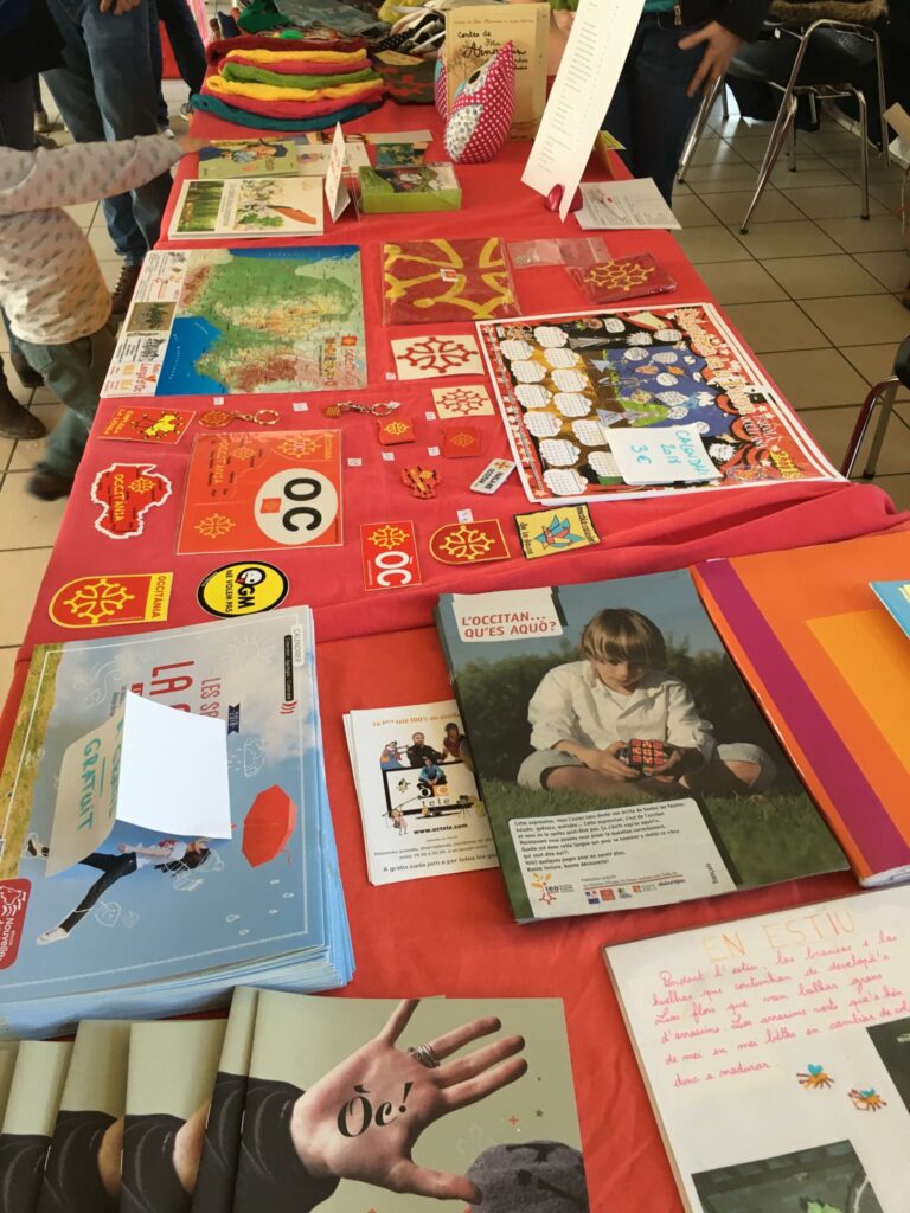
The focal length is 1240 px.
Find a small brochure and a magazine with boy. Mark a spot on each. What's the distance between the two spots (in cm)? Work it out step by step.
Small brochure: at (417, 793), depth ≈ 89.3 cm
Magazine with boy: at (622, 749), depth ≈ 89.9 cm
Offset across the image ≈ 15.2 cm
Depth offset = 89.9 - 89.3 = 0.6 cm
Distance = √(offset across the image² + depth offset²) = √(15.2² + 0.6²) = 15.2 cm
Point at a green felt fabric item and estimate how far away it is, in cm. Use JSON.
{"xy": [280, 122], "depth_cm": 160.3}
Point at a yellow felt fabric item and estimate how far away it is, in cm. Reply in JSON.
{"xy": [281, 94], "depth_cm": 161.3}
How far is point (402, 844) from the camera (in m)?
0.871
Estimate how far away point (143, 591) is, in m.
0.990
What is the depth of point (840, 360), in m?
2.021
